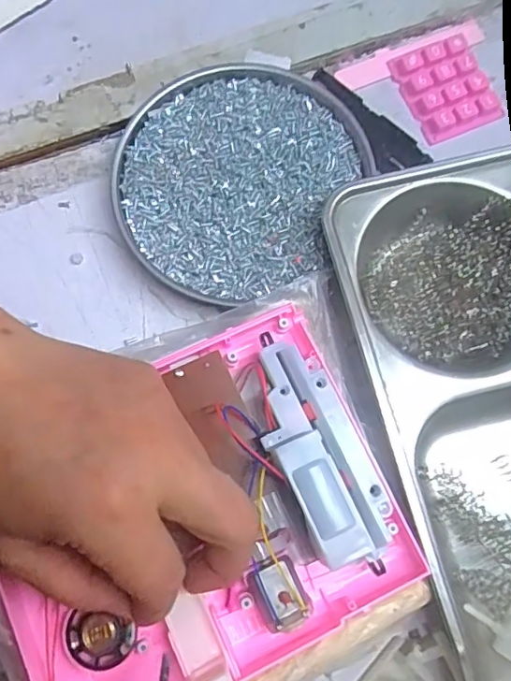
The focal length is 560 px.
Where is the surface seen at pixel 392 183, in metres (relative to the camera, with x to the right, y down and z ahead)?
(0.070, -0.080, 0.286)

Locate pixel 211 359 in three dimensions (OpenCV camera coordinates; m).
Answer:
(-0.020, 0.009, 0.258)

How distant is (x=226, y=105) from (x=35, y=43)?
0.123 metres

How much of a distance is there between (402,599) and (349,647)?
0.098 ft

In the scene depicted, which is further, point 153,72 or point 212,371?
point 153,72

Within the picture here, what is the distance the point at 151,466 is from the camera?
0.185 m

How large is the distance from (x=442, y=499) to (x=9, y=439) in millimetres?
207

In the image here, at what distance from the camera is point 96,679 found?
0.750 feet

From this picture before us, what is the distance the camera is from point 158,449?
18.8 centimetres

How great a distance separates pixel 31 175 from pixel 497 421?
0.287m

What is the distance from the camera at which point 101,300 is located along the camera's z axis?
30.2cm

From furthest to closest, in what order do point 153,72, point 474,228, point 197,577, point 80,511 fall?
point 153,72 → point 474,228 → point 197,577 → point 80,511

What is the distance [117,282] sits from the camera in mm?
306

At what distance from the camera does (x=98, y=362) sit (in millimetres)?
211

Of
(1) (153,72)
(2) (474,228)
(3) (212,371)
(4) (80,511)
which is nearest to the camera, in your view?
(4) (80,511)

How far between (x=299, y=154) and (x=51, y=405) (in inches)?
7.83

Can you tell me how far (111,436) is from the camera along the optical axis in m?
0.181

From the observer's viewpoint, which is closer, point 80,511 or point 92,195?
point 80,511

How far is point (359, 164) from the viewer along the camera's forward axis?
0.305 m

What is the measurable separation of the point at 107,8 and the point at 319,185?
0.568 feet

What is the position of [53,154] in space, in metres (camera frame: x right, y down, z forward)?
(-0.116, -0.107, 0.320)

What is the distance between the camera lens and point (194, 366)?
257mm

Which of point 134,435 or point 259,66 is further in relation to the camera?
point 259,66
